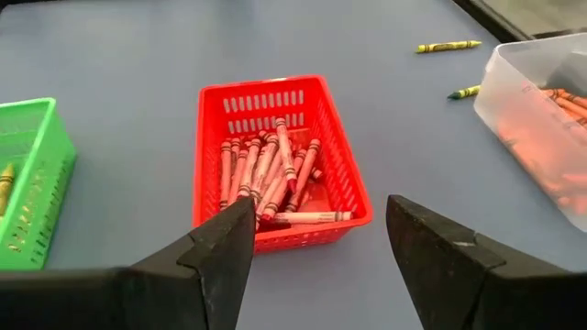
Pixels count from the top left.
Has the spot at (155,158) got more than 60 cm of space between it and the camera? no
Depth estimate for the spot at (102,60), please. Answer in cm. Round it. Leave out the unit. 39
Checking: how far is the spot at (49,75) from my camera right now? Answer in cm. Round it. Leave out the unit. 37
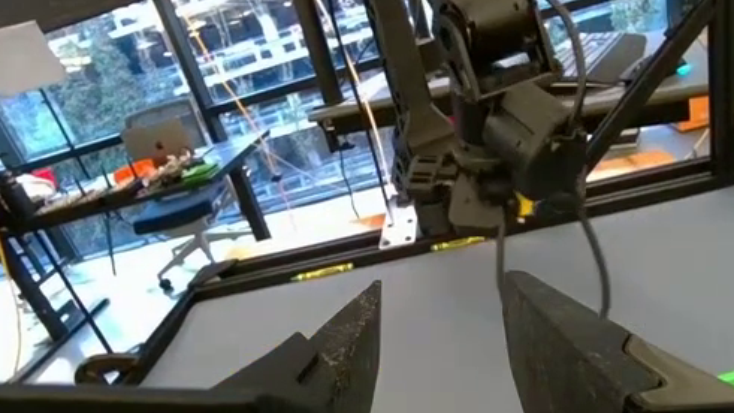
Has the spot at (266,12) got more than 210 cm of space between it and the camera? yes
Depth estimate for the spot at (652,8), please. Answer in cm. Round it. Leave out the unit. 306
Checking: how far is the spot at (660,102) from my camera right now? Answer in cm. Round it. Leave out the unit. 75
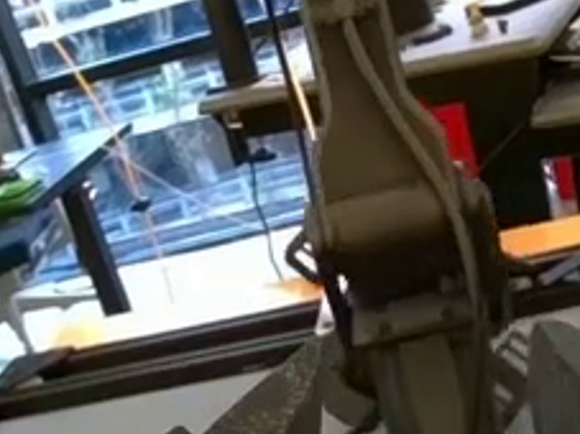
Has the spot at (49,77) got more than 200 cm of space between it and the camera? yes
Depth estimate for the spot at (560,126), please. Answer in cm. Round it. Leave out the unit. 89
Checking: how far is the spot at (70,70) from my camera right now? Answer in cm. Round it. Leave out the unit. 342
